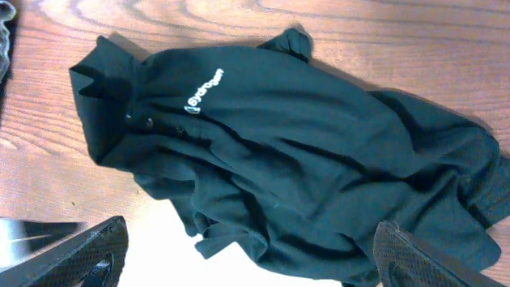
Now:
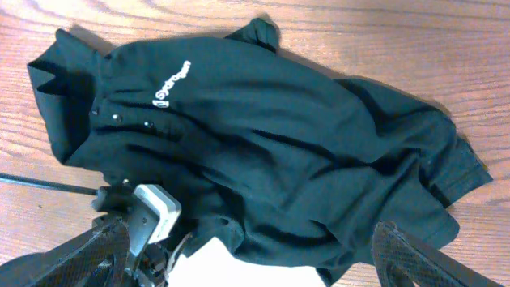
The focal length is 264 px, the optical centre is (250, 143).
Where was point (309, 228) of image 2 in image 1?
[337, 241]
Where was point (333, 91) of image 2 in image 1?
[366, 103]
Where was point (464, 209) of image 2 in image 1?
[506, 232]
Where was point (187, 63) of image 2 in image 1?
[220, 71]
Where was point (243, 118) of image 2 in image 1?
[273, 127]
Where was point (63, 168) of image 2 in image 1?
[97, 168]
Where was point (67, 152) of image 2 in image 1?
[101, 152]
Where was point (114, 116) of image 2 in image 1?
[147, 120]
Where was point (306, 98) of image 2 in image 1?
[338, 109]
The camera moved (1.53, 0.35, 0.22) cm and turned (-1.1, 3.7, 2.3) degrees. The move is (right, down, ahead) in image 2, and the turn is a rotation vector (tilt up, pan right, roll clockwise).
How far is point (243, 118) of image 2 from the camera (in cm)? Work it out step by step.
In image 1: (273, 127)
Lens distortion: small
Corrected for the turn = (273, 127) rotated by (1.1, -3.7, -2.3) degrees = (255, 121)
Shift in x = 255 − 243 = 12 px
Pixels from centre = 255 − 250 = 5 px
Depth = (focal length × move right − pixels from centre × move ahead) / shift = (264 × 1.53 − 5 × 0.22) / 12 = (403.92 − 1.1) / 12 = 402.82 / 12 = 33.6 cm
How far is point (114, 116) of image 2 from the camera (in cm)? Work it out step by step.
In image 1: (147, 120)
Lens distortion: small
Corrected for the turn = (147, 120) rotated by (1.1, -3.7, -2.3) degrees = (126, 119)
Shift in x = 126 − 114 = 12 px
Pixels from centre = 126 − 250 = -124 px
Depth = (focal length × move right − pixels from centre × move ahead) / shift = (264 × 1.53 − (-124) × 0.22) / 12 = (403.92 − (-27.28)) / 12 = 431.2 / 12 = 35.9 cm
